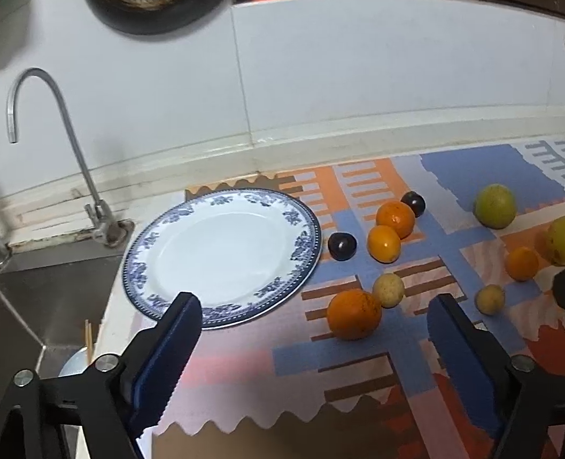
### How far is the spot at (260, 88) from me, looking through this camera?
0.422 m

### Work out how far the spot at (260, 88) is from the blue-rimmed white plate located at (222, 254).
0.234 m

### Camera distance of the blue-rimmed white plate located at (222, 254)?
0.345 m

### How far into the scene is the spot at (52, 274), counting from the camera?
0.391 m

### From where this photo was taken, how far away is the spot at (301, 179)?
0.444 m

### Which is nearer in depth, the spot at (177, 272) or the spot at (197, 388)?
The spot at (197, 388)

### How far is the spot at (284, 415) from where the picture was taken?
0.202 m

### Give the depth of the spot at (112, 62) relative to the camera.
0.368 m

